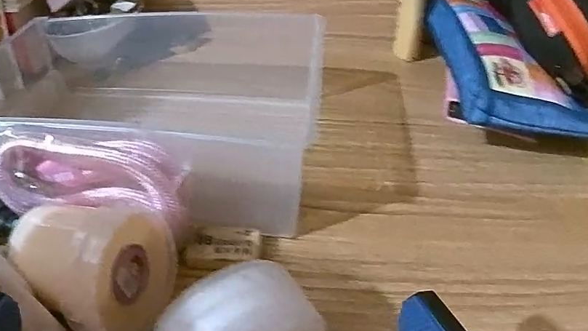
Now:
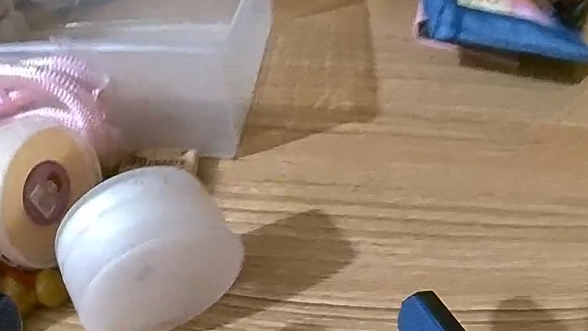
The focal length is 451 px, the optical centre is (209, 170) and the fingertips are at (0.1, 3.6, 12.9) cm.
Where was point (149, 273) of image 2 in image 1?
out of view
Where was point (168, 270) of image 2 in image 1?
out of view
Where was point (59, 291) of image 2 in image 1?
out of view
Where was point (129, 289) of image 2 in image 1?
out of view
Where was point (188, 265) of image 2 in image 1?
out of view
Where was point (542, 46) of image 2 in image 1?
[563, 127]
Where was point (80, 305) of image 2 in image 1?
out of view
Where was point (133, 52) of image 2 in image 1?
[211, 141]
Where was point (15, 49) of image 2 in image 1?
[88, 127]
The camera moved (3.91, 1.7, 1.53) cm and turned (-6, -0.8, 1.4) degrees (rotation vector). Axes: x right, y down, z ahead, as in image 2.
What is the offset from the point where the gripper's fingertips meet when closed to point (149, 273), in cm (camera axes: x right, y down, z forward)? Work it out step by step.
In image 1: out of view, so can't triangulate
Estimated depth ~ 14.1 cm
Right of the camera = (x - centre x) * depth / focal length = (149 - 209) * 14.1 / 451 = -1.9 cm
Down from the camera = (y - centre y) * depth / focal length = (273 - 170) * 14.1 / 451 = 3.2 cm
From the fingertips = (right, down, depth) - fingertips = (-1.9, 3.2, 14.1) - (0.1, 3.6, 12.9) = (-2.0, -0.4, 1.2) cm
Between the fingers? maybe
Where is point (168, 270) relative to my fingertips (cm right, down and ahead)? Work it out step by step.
In image 1: out of view, so can't triangulate
Estimated depth ~ 14.4 cm
Right of the camera = (x - centre x) * depth / focal length = (168 - 209) * 14.4 / 451 = -1.3 cm
Down from the camera = (y - centre y) * depth / focal length = (270 - 170) * 14.4 / 451 = 3.2 cm
From the fingertips = (right, down, depth) - fingertips = (-1.3, 3.2, 14.4) - (0.1, 3.6, 12.9) = (-1.4, -0.4, 1.5) cm
Between the fingers? no
